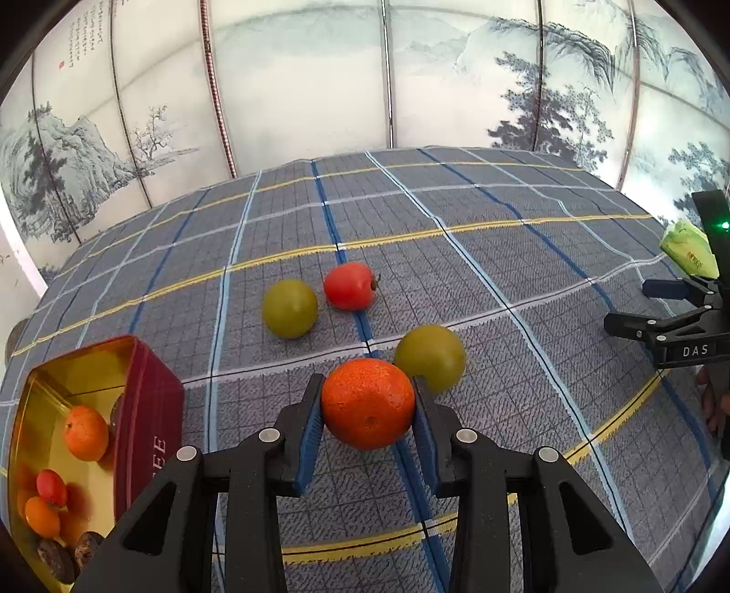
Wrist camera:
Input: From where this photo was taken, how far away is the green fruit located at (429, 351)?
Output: approx. 13 cm
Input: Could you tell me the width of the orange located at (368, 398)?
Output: approx. 3 cm
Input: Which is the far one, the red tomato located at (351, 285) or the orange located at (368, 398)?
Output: the red tomato
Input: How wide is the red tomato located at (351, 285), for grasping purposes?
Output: approx. 3 cm
